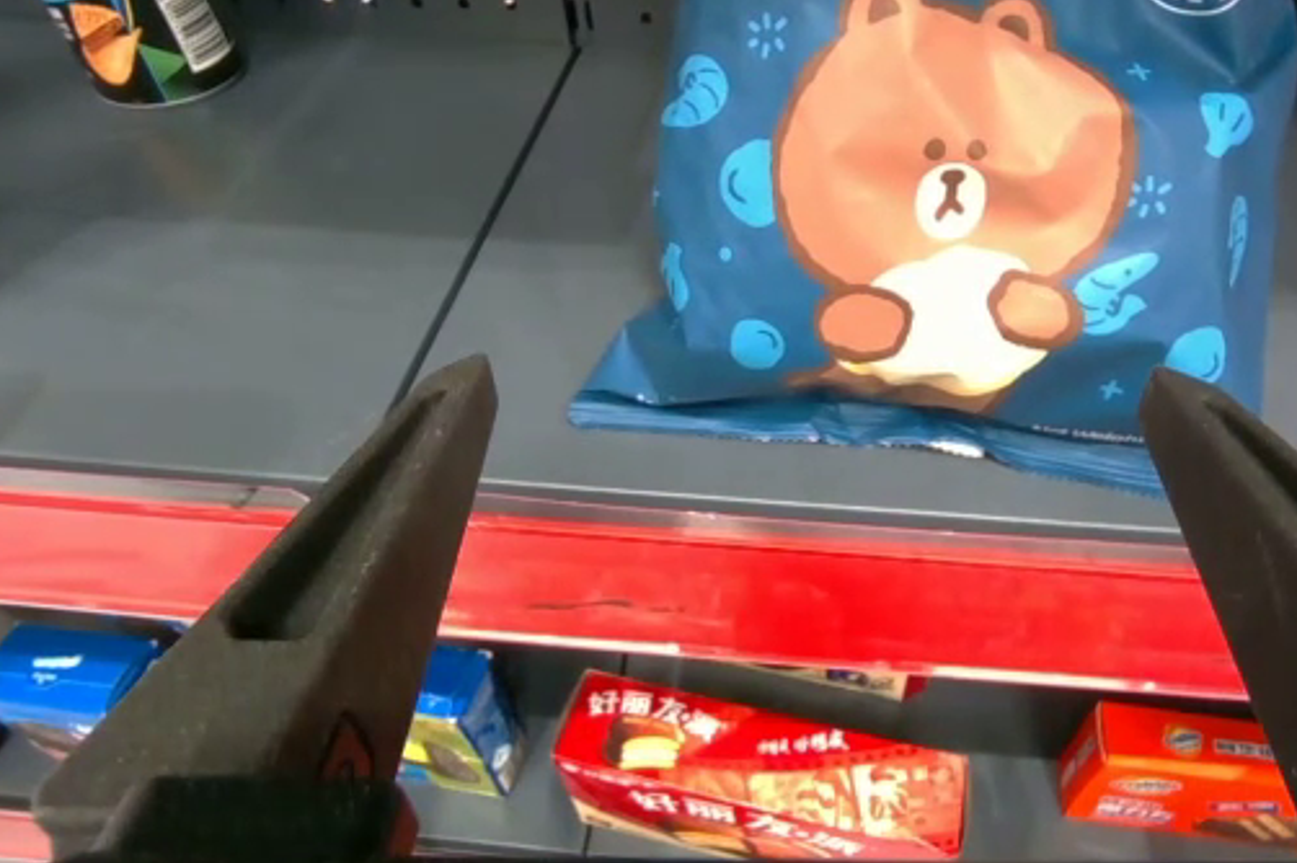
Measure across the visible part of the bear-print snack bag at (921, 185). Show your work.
True size ≈ 14.3 cm
Opposite edges: (658, 155), (1272, 227)
Size in the image = √((1272 − 658)² + (227 − 155)²) = 618 px
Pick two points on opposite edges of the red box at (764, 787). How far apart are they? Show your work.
True size ≈ 21.7 cm
Opposite edges: (559, 740), (960, 833)
Size in the image = √((960 − 559)² + (833 − 740)²) = 412 px
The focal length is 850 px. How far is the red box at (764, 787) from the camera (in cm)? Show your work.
Depth = focal length × true size / size in the image = 850 × 21.7 / 412 = 44.8 cm
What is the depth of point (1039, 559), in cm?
20.7
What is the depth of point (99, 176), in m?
0.334
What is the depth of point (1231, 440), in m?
0.101
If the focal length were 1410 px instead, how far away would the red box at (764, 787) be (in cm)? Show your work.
Depth = focal length × true size / size in the image = 1410 × 21.7 / 412 = 74.3 cm
